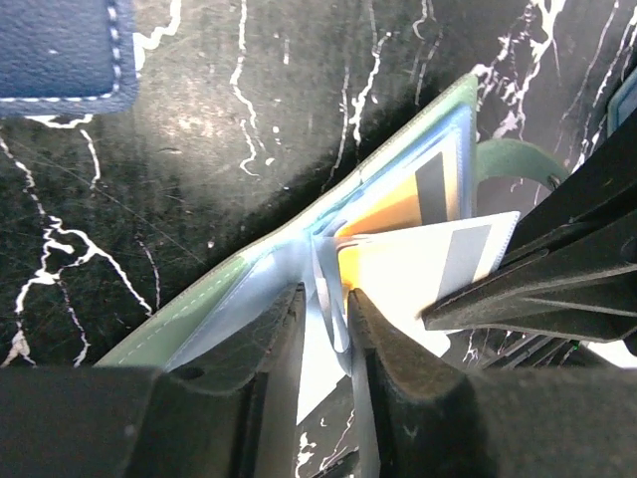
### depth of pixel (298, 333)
5.3 inches

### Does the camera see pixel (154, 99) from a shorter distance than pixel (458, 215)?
yes

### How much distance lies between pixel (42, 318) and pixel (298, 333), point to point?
2.7 inches

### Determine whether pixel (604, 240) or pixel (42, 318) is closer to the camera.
pixel (42, 318)

